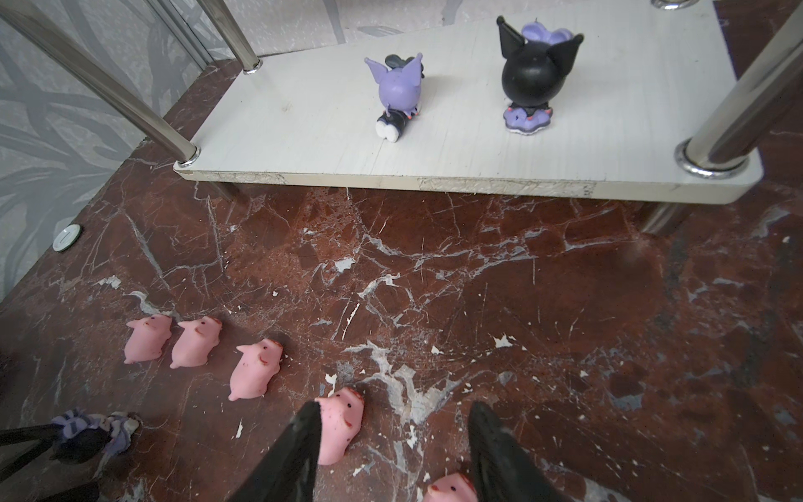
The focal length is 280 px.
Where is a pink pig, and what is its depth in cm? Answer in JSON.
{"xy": [257, 367], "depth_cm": 23.1}
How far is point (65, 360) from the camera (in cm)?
33.5
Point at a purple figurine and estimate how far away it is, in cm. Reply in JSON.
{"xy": [400, 80], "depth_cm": 22.5}
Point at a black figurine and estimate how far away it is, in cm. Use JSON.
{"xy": [539, 51], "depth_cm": 16.5}
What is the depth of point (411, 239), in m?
0.273
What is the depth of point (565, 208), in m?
0.242
